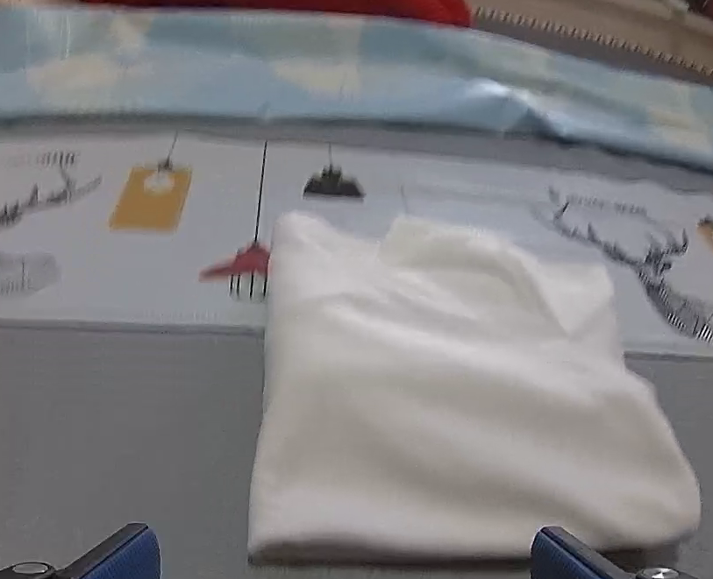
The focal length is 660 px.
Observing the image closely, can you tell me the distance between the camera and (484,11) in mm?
1350

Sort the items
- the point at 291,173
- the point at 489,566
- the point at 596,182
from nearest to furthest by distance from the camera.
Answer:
the point at 489,566, the point at 291,173, the point at 596,182

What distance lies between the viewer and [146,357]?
1.326ft

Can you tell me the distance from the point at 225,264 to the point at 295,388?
185 millimetres

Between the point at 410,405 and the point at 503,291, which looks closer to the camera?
the point at 410,405

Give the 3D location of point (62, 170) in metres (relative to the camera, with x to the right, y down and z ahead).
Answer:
(-0.290, -0.126, 0.598)

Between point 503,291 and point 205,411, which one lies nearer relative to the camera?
point 205,411

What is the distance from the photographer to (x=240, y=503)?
32.4 centimetres

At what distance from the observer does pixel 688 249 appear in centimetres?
63.4

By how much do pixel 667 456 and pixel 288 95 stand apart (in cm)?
60.2

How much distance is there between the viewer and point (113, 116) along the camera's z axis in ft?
2.326

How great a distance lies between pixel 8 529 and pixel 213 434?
0.424 ft

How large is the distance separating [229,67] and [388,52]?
0.229 metres

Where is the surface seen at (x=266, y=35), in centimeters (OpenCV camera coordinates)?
(-12.3, -35.8, 85.7)

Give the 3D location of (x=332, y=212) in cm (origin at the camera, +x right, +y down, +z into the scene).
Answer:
(-2.1, -7.0, 58.3)

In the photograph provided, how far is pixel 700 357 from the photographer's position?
0.483m

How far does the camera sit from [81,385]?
1.232 feet

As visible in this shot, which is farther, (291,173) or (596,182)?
(596,182)

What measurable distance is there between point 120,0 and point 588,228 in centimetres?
70.9

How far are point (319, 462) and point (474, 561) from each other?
0.096m

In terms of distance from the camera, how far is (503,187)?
2.211 feet

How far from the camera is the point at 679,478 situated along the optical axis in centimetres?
31.8

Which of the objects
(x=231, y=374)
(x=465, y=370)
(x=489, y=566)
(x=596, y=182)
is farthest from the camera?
(x=596, y=182)
